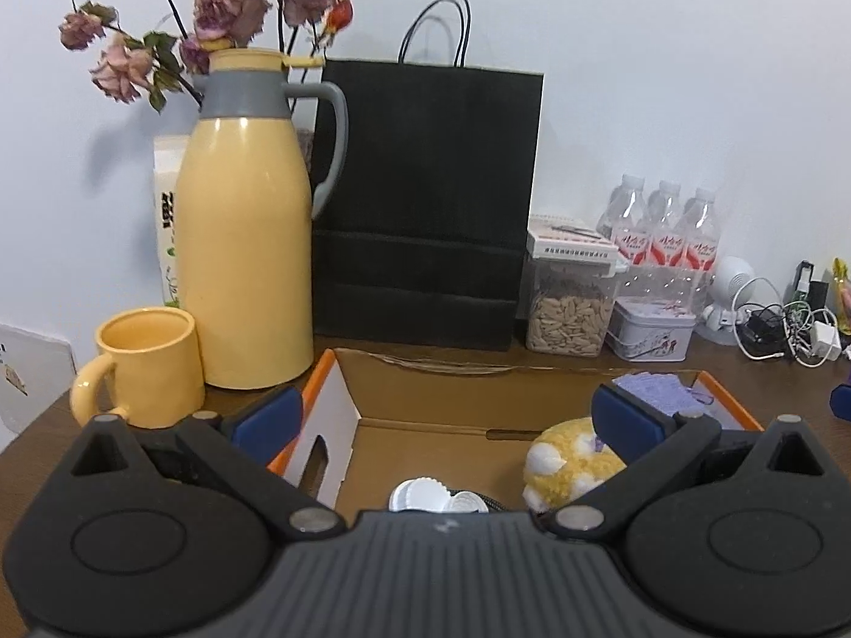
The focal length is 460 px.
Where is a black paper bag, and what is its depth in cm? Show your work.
Pixel: (427, 210)
Edges: (411, 344), (433, 65)
Size in pixels = sqrt((433 - 411)^2 + (344 - 65)^2) = 280 px
True size: about 32.6 cm
Depth = focal length * true size / size in pixels = 460 * 32.6 / 280 = 53.6 cm
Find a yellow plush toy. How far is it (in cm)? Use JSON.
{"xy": [563, 462], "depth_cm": 23.5}
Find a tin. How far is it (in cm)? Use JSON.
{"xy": [652, 335], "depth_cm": 53.0}
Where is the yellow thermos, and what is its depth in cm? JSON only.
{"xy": [244, 259], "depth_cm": 36.5}
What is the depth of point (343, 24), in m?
0.350
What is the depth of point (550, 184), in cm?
61.2
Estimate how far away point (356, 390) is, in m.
0.360
